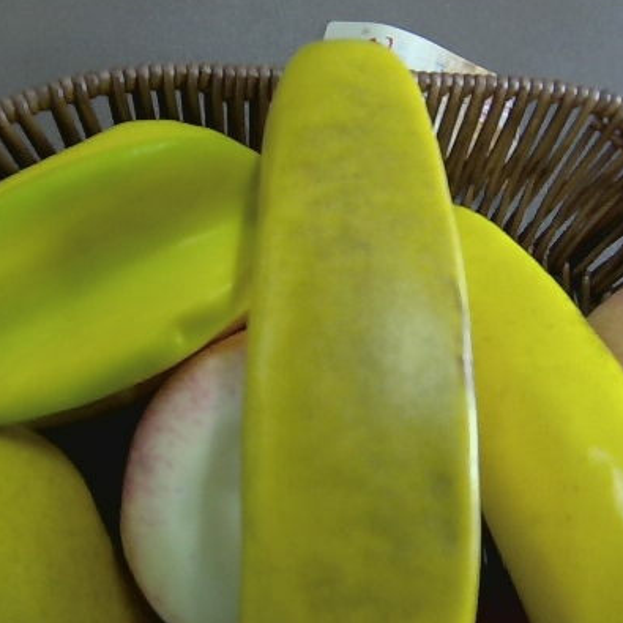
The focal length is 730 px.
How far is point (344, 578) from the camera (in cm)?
10.6
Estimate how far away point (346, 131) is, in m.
0.128
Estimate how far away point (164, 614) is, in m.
0.153
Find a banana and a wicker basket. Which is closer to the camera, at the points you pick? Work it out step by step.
Banana: at (361, 477), depth ≈ 10.7 cm
Wicker basket: at (600, 183), depth ≈ 22.0 cm
Depths: 10.7 < 22.0
Closer to the camera: banana
